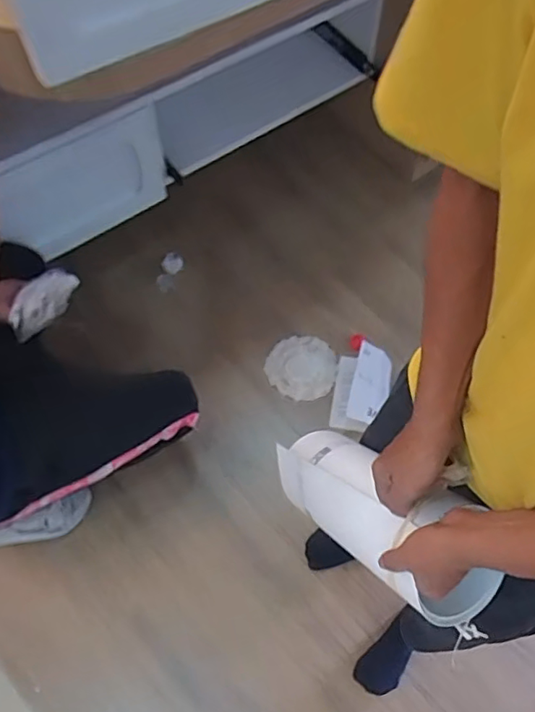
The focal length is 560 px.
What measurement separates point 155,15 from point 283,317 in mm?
952

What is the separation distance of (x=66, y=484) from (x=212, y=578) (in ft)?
1.22

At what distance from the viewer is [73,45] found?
0.79 metres

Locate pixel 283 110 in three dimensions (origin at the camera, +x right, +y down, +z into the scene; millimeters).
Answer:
(67, -583, 1531)

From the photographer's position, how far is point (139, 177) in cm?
135.8

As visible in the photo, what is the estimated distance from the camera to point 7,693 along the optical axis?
111.6 centimetres

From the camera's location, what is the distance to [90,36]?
78.9cm

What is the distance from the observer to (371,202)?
170.2cm

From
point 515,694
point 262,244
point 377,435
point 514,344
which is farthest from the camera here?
point 262,244

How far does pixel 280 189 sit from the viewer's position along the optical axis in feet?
5.33

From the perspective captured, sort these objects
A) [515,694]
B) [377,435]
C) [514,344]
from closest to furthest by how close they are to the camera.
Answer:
[514,344]
[377,435]
[515,694]

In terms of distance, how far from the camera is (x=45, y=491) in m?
1.02

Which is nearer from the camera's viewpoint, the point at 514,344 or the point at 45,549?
the point at 514,344

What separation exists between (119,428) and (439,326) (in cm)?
75.1

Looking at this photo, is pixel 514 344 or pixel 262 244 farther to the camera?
pixel 262 244

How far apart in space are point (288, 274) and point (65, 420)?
85.9 centimetres

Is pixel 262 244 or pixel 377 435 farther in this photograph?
pixel 262 244

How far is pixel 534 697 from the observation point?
1044mm

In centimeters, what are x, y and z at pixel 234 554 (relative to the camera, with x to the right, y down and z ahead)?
(-6.1, 46.0, 120.8)

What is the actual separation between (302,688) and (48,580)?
57.8cm

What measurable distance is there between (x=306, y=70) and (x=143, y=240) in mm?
566

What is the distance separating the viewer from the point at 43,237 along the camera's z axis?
1268mm

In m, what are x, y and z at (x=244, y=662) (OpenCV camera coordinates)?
(-0.040, 0.662, 1.109)
